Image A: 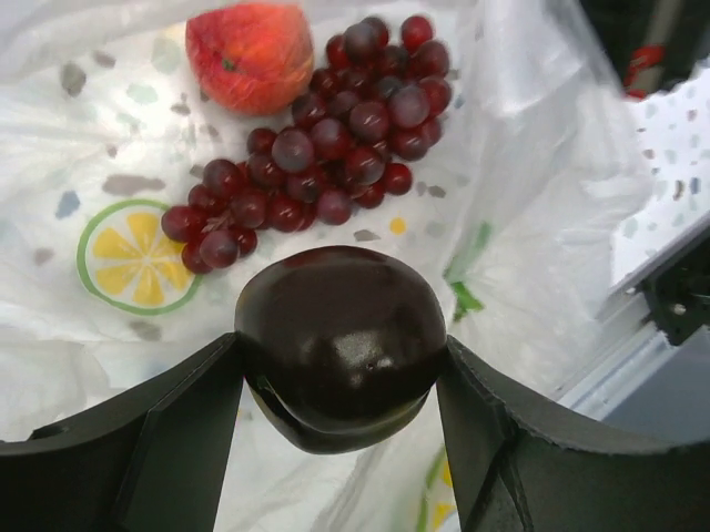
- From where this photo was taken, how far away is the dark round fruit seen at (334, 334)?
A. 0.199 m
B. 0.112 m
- B
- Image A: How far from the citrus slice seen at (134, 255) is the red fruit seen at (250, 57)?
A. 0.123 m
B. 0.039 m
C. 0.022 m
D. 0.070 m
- A
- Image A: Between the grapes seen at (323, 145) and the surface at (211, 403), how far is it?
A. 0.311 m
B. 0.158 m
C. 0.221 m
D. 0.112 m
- B
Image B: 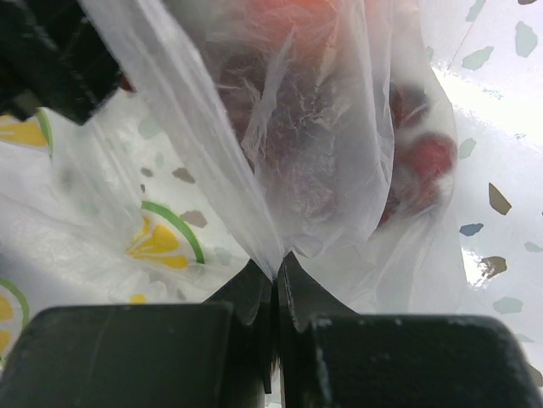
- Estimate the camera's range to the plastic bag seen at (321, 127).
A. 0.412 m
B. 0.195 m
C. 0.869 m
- B
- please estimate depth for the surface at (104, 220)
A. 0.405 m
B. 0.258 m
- B
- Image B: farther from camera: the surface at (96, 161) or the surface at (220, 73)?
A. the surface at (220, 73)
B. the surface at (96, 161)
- B
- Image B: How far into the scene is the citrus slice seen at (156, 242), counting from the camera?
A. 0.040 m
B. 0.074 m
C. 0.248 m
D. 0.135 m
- C
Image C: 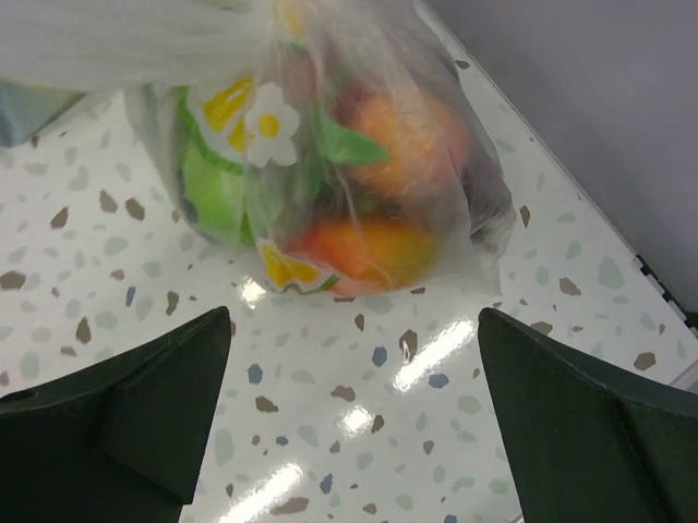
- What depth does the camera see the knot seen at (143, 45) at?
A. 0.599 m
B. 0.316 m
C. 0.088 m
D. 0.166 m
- D
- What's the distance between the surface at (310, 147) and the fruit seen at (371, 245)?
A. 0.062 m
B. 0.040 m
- A
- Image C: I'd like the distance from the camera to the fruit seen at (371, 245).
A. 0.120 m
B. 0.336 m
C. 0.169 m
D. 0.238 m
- D
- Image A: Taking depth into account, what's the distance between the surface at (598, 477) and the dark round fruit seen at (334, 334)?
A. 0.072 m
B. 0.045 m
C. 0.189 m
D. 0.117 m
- A
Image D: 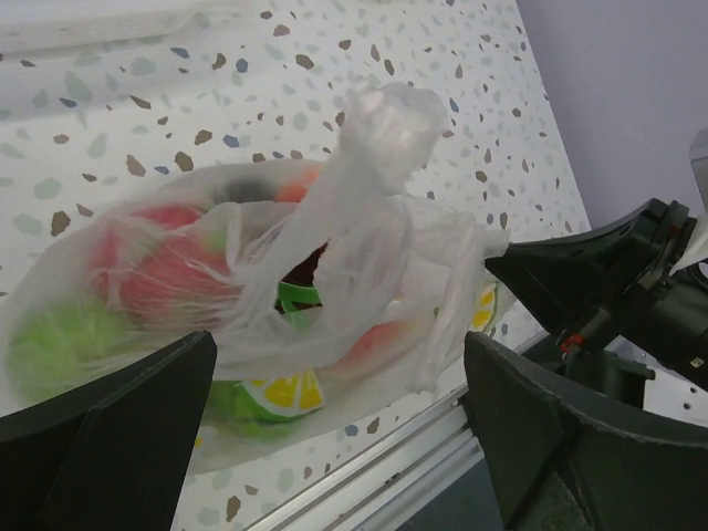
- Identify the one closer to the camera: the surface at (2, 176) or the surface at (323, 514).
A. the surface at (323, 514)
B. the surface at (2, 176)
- B
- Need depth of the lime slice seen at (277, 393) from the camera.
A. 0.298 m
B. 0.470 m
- A
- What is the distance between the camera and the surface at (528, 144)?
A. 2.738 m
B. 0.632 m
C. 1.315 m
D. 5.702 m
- B
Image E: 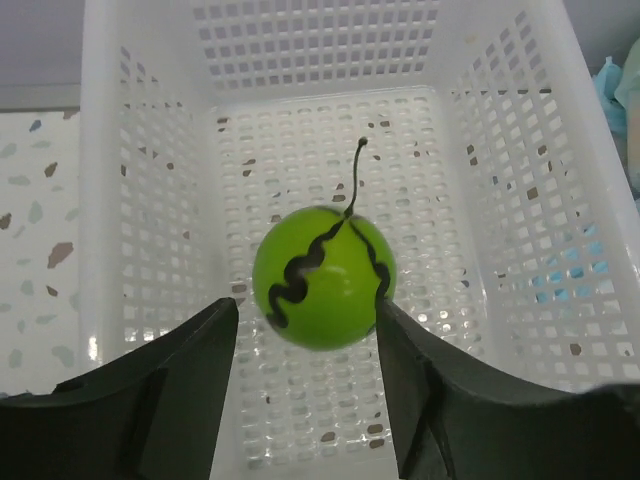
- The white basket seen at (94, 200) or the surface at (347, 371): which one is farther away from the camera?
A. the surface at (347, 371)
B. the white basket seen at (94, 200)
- A
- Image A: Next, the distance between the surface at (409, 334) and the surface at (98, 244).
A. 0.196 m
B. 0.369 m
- A
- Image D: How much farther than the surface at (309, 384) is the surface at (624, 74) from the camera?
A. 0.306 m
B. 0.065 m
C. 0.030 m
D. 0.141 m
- A
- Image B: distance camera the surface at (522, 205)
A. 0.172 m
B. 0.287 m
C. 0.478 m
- A
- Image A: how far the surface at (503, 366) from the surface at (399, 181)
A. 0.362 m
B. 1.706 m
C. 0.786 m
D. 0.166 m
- D
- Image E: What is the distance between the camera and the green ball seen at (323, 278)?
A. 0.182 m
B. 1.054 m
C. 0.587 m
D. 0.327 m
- A
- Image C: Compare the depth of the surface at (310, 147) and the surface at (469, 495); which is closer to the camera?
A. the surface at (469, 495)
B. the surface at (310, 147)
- B
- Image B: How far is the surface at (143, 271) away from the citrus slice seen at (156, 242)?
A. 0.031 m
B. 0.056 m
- A
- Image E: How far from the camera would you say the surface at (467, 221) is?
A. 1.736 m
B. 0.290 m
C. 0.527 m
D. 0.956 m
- B
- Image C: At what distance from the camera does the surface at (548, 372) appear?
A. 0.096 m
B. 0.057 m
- A
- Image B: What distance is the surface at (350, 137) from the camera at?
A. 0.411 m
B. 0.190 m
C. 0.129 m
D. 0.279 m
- B
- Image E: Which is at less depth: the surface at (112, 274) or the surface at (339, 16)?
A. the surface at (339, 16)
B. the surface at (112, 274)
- B
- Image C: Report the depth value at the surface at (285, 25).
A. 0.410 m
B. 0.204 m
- B
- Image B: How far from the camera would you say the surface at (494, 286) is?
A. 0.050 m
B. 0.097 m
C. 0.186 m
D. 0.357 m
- C
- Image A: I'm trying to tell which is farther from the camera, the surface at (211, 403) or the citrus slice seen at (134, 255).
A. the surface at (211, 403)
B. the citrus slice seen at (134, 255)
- B
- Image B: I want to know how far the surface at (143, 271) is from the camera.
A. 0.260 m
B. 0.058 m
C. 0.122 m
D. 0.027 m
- A
